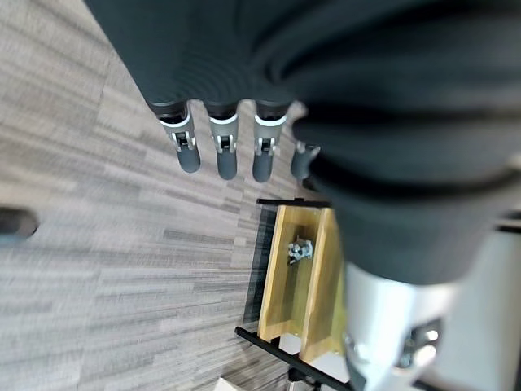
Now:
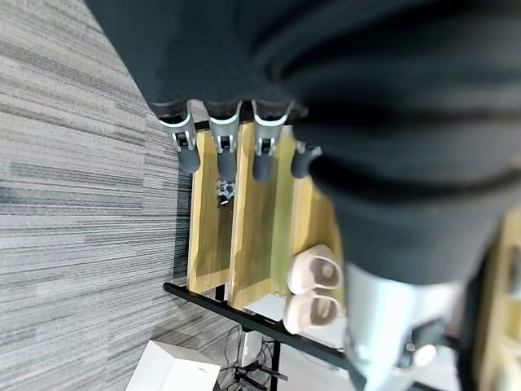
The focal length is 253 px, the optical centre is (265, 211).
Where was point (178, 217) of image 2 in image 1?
[252, 269]
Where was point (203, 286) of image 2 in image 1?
[269, 335]
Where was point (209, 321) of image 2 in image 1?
[263, 366]
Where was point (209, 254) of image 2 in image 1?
[277, 306]
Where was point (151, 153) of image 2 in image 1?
[242, 218]
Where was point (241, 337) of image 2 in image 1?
[286, 386]
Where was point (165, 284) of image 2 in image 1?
[237, 328]
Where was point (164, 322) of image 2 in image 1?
[231, 362]
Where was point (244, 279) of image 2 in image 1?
[313, 336]
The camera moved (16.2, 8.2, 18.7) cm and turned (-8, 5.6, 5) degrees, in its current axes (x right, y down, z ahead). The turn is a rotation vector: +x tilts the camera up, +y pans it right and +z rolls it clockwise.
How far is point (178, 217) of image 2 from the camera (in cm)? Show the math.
Same point in image 1: (252, 269)
Lens distortion: small
Corrected for the turn = (252, 269) rotated by (8, -5.6, -5) degrees = (231, 235)
Disparity in x = 231 − 178 = 53 px
Pixels from centre = 231 − 265 = -34 px
Depth = (focal length × move right − pixels from centre × move ahead) ÷ disparity = (253 × 16.2 − (-34) × 18.7) ÷ 53 = (4098.6 − (-635.8)) ÷ 53 = 4734.4 ÷ 53 = 89.3 cm
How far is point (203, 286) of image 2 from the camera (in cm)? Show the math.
Same point in image 1: (269, 335)
Lens distortion: small
Corrected for the turn = (269, 335) rotated by (8, -5.6, -5) degrees = (253, 294)
Disparity in x = 253 − 203 = 50 px
Pixels from centre = 253 − 265 = -12 px
Depth = (focal length × move right − pixels from centre × move ahead) ÷ disparity = (253 × 16.2 − (-12) × 18.7) ÷ 50 = (4098.6 − (-224.4)) ÷ 50 = 4323 ÷ 50 = 86.5 cm
